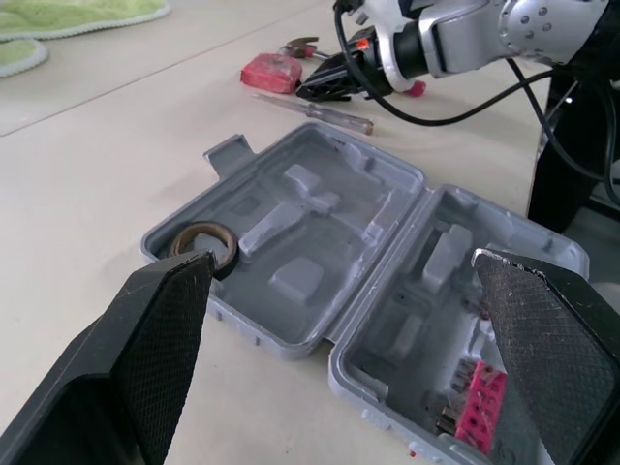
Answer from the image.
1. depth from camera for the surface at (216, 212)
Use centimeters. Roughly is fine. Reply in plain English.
It's roughly 26 centimeters from the lens.
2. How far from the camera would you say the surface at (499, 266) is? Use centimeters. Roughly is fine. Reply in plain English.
Depth: 9 centimeters.
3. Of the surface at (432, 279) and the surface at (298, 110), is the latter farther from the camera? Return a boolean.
True
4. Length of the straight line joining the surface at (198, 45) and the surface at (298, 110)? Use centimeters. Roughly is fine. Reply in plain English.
They're about 17 centimeters apart.
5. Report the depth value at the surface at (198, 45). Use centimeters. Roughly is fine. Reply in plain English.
About 46 centimeters from the camera.
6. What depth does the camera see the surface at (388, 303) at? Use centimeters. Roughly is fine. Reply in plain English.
Its depth is about 23 centimeters.
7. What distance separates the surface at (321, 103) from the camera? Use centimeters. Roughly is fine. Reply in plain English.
Close to 41 centimeters.
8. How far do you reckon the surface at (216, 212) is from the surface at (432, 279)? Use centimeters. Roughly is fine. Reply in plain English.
Estimated: 15 centimeters.
